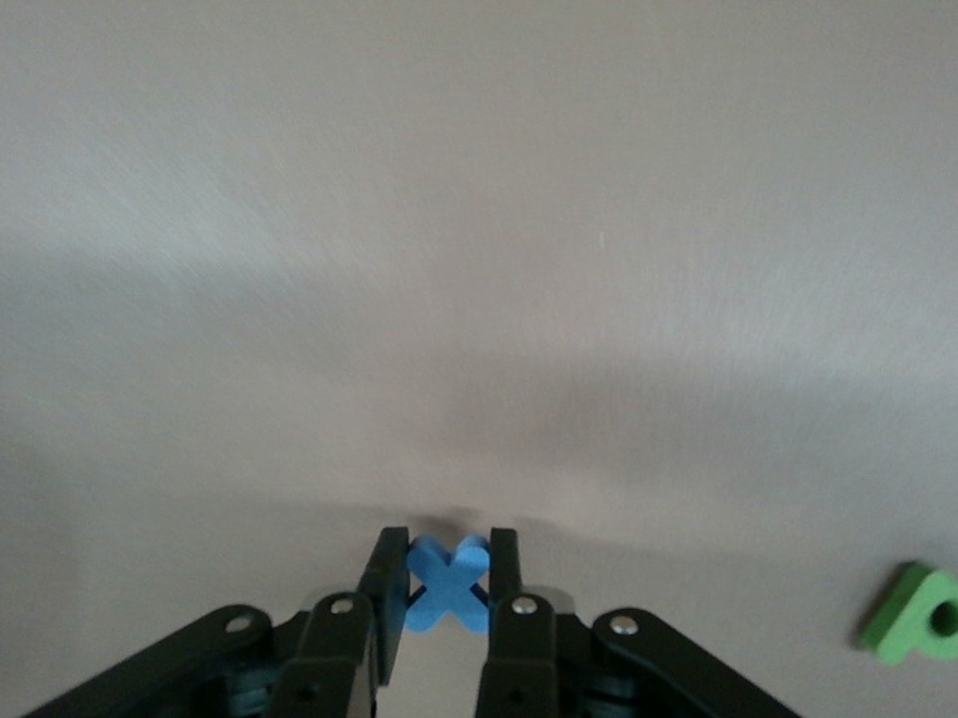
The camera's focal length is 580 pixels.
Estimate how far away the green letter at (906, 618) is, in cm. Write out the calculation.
True size ≈ 2.6 cm
Edge pixels: (906, 563), (906, 655)
Size in pixels = 655 - 563 = 92 px
Depth = focal length × true size / size in pixels = 580 × 2.6 / 92 = 16.4 cm
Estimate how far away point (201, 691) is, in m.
0.098
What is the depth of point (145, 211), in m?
0.165
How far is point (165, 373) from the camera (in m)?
0.169
